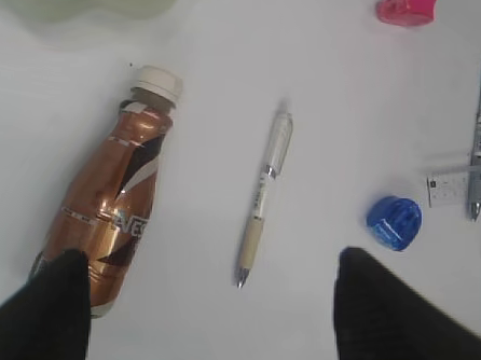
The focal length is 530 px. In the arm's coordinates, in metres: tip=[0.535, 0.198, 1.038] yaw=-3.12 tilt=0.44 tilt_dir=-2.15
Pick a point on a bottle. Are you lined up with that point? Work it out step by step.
Bottle: at (110, 204)
Spot straight below the gripper: (117, 195)
Offset right in the picture ~ -0.004 m
Offset up in the picture ~ -0.005 m
Picture right, in the arm's axes = (cos(yaw), sin(yaw)) = (cos(-3.12), sin(-3.12)) = (-1.000, -0.022)
Picture up, in the arm's axes = (-sin(yaw), cos(yaw)) = (0.022, -1.000)
Move = offset right * picture right + offset up * picture up = -0.004 * (-1.000, -0.022) + (-0.005) * (0.022, -1.000) = (0.004, 0.005) m
Goal = tip + move = (0.535, 0.198) + (0.004, 0.005) = (0.539, 0.203) m
Distance to move = sqrt(0.004**2 + 0.005**2) = 0.006 m
Lined up (within 0.02 m)? 0.006 < 0.02, so yes
